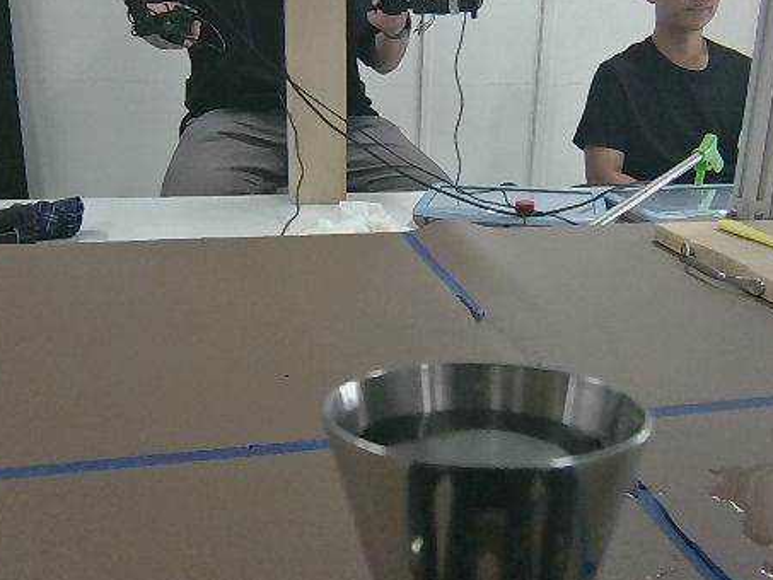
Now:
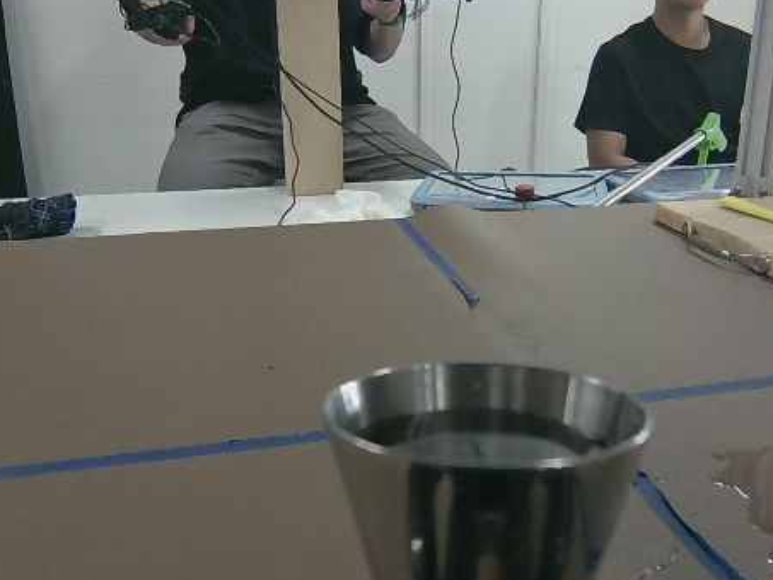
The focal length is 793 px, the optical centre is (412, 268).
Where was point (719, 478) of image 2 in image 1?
[715, 492]
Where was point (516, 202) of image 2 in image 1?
[516, 217]
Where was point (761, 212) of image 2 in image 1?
[758, 236]
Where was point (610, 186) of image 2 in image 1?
[608, 204]
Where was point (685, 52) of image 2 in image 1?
[683, 72]
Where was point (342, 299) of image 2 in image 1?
[351, 310]
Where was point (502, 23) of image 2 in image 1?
[504, 38]
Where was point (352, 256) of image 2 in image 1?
[360, 268]
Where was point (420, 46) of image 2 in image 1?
[423, 60]
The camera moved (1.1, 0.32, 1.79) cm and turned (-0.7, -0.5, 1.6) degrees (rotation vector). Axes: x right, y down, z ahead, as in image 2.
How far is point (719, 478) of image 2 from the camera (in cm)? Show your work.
Match in image 1: (715, 492)
Lens distortion: small
With the camera's turn undone = (715, 492) rotated by (0.7, 0.5, -1.6) degrees = (728, 474)
Parallax in x = 728 - 719 = 9 px, too small to triangulate
Estimated depth ≈ 33.9 cm
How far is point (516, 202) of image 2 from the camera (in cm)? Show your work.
Match in image 1: (516, 217)
Lens distortion: small
With the camera's turn undone = (516, 217) rotated by (0.7, 0.5, -1.6) degrees = (522, 204)
Parallax in x = 522 - 516 = 6 px, too small to triangulate
Estimated depth ≈ 116.3 cm
